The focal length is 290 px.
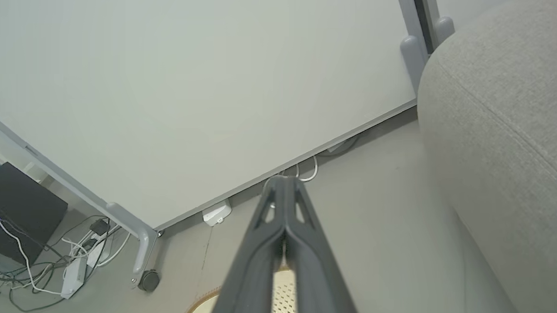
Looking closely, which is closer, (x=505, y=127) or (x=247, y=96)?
(x=505, y=127)

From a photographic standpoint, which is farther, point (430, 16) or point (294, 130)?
point (294, 130)

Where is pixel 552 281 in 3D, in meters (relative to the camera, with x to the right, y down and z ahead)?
(0.201, 0.092, 0.191)

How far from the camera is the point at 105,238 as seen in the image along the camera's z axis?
124.4cm

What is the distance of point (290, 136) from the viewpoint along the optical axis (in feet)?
2.57

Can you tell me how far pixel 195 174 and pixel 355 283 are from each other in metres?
0.53

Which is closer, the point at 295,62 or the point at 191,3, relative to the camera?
the point at 191,3

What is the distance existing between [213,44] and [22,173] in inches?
75.15

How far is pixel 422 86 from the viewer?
414 mm

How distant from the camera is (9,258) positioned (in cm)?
145.1

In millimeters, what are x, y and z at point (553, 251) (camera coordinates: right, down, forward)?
(195, 67, 187)

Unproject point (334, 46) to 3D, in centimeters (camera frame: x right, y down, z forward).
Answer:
(12.4, -24.6, 64.8)

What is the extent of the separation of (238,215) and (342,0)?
655 mm

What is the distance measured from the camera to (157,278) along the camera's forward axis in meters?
0.89

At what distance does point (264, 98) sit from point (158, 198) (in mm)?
471

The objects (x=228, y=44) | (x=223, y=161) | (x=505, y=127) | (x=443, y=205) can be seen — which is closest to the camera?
(x=505, y=127)

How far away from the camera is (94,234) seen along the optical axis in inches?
51.99

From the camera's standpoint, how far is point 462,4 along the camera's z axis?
1.991 feet

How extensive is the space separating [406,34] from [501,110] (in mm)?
462

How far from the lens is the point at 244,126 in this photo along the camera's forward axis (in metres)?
0.76

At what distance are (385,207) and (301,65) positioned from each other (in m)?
0.38

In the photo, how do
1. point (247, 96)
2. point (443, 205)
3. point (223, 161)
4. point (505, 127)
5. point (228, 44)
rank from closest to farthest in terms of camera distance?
point (505, 127), point (443, 205), point (228, 44), point (247, 96), point (223, 161)

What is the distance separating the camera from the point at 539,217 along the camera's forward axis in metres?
0.20
